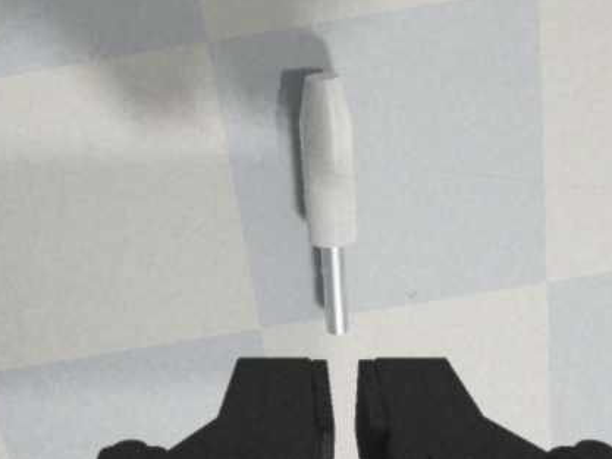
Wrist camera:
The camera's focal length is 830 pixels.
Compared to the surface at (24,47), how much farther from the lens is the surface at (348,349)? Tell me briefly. Close to 1.0 in.
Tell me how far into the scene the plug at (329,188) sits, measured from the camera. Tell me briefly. Close to 5.1 in.
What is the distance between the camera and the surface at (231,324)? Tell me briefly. Estimated at 5.8 in.
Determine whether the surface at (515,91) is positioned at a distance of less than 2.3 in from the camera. Nope.
